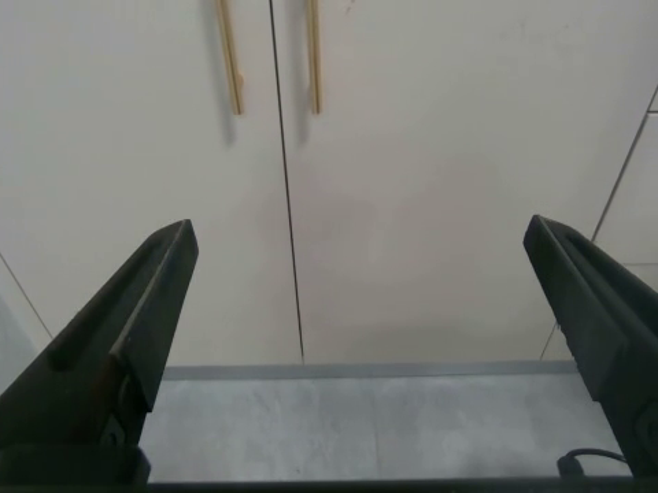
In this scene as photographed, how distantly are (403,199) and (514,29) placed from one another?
209mm

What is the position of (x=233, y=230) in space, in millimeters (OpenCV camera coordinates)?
(-120, -19, 562)

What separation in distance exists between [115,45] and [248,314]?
0.38 m

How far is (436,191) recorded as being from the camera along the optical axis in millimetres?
536

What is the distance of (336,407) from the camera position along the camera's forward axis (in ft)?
2.54

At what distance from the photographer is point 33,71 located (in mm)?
438

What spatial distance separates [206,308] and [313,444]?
0.942ft

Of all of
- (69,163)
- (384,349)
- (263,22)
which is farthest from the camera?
(384,349)

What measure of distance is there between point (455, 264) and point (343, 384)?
1.109ft

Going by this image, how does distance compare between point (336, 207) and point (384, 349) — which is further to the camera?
point (384, 349)

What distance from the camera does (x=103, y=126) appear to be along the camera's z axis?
0.47 meters

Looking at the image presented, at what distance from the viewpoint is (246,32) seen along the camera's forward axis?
0.42 meters

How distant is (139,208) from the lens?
1.765ft

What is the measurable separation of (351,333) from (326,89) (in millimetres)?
377

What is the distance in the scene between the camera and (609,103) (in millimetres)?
474

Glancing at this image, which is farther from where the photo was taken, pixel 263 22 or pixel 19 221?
pixel 19 221

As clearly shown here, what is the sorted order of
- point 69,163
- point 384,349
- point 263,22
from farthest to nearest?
point 384,349 > point 69,163 > point 263,22

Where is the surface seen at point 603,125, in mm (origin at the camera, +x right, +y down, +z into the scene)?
(303, -134, 490)

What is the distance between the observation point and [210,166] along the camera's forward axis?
0.51 metres

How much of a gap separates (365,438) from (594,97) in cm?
58.2

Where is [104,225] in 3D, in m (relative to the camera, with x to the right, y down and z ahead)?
(-0.277, -0.026, 0.551)

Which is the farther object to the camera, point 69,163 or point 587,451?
point 587,451

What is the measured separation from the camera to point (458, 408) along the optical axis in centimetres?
76.5
